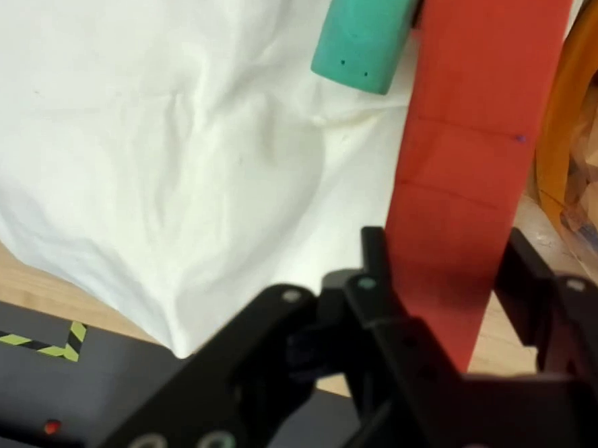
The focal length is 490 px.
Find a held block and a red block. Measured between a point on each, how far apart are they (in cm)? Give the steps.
Held block: at (451, 239), depth ≈ 15.2 cm
Red block: at (495, 38), depth ≈ 13.2 cm
Gap in the image plane ≈ 5.6 cm
Depth gap = 15.2 - 13.2 = 2.0 cm
Straight-line distance = sqrt(gap in the image plane^2 + depth gap^2) = sqrt(5.6^2 + 2.0^2) = 5.9 cm
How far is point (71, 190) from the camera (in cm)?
28.9
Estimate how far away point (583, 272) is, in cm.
40.7
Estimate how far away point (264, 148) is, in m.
0.294
